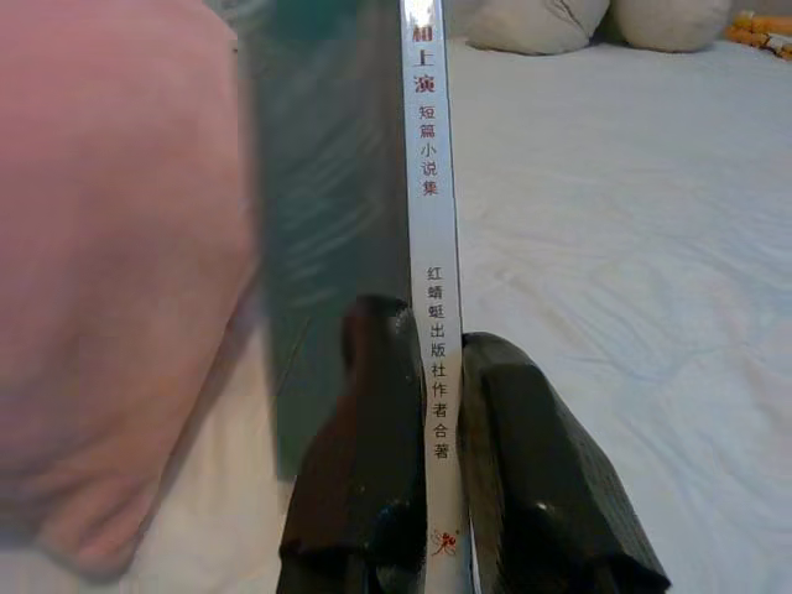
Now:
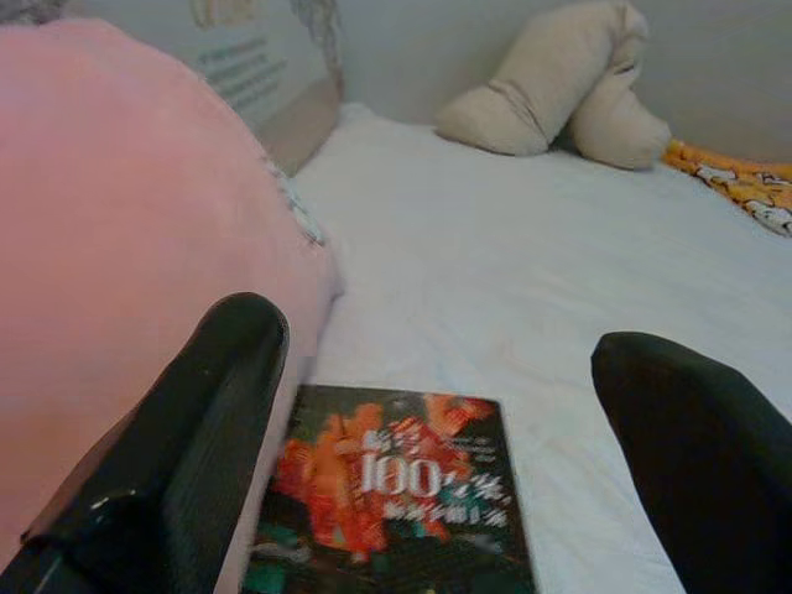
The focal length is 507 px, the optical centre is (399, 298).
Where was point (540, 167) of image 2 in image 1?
[573, 63]
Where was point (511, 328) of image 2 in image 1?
[489, 198]
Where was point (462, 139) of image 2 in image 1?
[494, 45]
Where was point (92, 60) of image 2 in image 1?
out of view
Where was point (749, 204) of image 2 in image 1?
out of view
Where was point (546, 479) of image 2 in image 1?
[479, 303]
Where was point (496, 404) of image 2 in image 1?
hidden
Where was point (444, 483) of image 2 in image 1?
hidden
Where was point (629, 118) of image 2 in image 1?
out of view
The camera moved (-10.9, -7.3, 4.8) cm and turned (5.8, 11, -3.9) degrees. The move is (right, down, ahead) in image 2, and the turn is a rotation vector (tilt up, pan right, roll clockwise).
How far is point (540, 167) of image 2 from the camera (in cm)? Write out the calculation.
Same point in image 1: (573, 63)
Lens distortion: small
Without the rotation = (573, 63) rotated by (-5.8, -11, 3.9) degrees = (478, 140)
Disparity in x = 478 − 540 = -62 px
Pixels from centre = 478 − 399 = 79 px
Depth = (focal length × move right − pixels from centre × move ahead) / disparity = (507 × (-10.9) − 79 × 4.8) / (-62) = (-5526.3 − 379.2) / (-62) = -5905.5 / (-62) = 95.2 cm
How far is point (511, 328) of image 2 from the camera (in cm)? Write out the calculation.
Same point in image 1: (489, 198)
Lens distortion: small
Without the rotation = (489, 198) rotated by (-5.8, -11, 3.9) degrees = (395, 255)
Disparity in x = 395 − 511 = -116 px
Pixels from centre = 395 − 399 = -4 px
Depth = (focal length × move right − pixels from centre × move ahead) / disparity = (507 × (-10.9) − (-4) × 4.8) / (-116) = (-5526.3 − (-19.2)) / (-116) = -5507.1 / (-116) = 47.5 cm
